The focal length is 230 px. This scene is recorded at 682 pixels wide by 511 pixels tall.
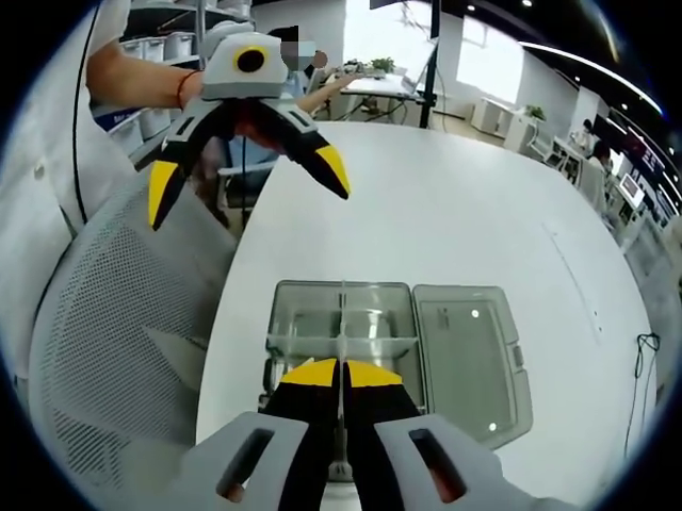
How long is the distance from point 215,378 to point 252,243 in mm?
174

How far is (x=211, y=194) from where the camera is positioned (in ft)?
2.76

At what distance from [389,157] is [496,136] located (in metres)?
4.76

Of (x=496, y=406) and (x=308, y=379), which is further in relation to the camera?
(x=496, y=406)

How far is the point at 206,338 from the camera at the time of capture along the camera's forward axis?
21.1cm

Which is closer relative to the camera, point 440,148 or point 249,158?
point 440,148

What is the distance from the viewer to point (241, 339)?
198 mm

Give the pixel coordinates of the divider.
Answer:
(343, 320)

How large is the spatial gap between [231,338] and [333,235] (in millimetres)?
174

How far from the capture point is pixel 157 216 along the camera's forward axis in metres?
0.10

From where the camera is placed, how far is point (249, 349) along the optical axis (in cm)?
19.2

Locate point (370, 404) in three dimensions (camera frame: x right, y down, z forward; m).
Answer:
(0.010, 0.051, 0.067)

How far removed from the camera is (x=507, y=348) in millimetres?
165

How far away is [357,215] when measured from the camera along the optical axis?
31.6cm

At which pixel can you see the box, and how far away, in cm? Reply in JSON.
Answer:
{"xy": [279, 320], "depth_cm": 17.9}

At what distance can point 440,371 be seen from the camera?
0.516 feet

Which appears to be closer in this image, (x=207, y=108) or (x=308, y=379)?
(x=308, y=379)

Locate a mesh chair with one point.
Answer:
[117, 320]

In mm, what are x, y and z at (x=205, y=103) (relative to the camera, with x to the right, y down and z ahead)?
(-120, -137, 134)

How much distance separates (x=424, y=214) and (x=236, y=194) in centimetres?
85.5
